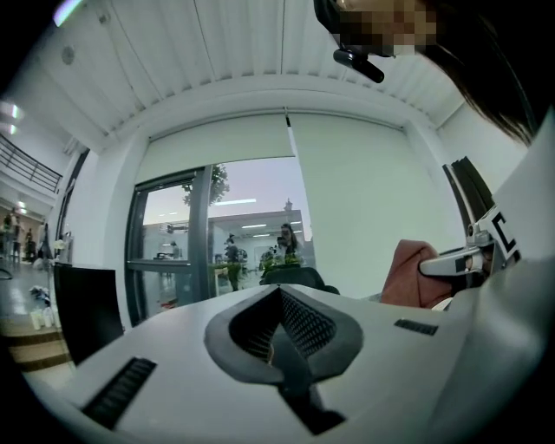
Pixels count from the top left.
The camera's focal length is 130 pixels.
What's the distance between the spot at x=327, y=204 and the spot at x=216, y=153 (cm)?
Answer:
105.5
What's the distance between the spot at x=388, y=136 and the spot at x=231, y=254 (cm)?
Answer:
220.2
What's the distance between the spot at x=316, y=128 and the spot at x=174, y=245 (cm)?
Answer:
173.1
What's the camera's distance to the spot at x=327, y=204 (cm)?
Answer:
92.1
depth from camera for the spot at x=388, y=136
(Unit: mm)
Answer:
1177
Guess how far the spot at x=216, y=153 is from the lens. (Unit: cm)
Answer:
104.9
